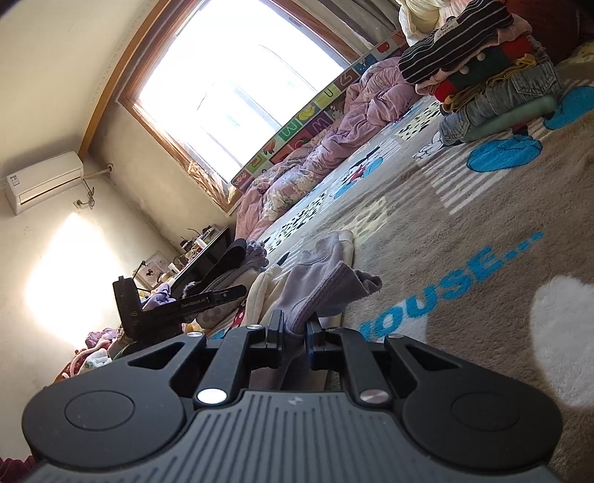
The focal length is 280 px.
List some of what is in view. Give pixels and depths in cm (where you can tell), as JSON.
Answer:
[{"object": "dark desk", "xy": [200, 256], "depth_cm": 193.3}, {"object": "lilac cloth", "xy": [323, 282]}]

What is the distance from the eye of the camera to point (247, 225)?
73.03 inches

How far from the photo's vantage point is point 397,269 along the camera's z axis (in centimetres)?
26.1

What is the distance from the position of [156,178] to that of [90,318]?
136.0cm

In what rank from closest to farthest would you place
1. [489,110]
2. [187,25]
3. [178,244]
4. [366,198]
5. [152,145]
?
[489,110] → [366,198] → [187,25] → [152,145] → [178,244]

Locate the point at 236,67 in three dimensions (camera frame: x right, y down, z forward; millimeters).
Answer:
(-422, -1366, 1710)

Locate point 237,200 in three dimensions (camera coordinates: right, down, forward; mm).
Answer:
(-445, -399, 2139)

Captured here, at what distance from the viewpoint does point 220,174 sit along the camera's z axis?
85.04 inches

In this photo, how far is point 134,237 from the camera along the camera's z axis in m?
2.306

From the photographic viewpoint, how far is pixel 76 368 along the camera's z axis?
0.985 m

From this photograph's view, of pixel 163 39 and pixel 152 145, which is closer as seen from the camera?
pixel 163 39

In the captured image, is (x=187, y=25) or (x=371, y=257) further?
(x=187, y=25)

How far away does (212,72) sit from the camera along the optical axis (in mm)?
1747

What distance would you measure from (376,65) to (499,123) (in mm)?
1369

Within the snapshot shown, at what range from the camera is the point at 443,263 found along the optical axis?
0.207 metres

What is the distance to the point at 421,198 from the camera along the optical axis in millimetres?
335

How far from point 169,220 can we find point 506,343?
8.827 feet

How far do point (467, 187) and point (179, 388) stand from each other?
1.029ft
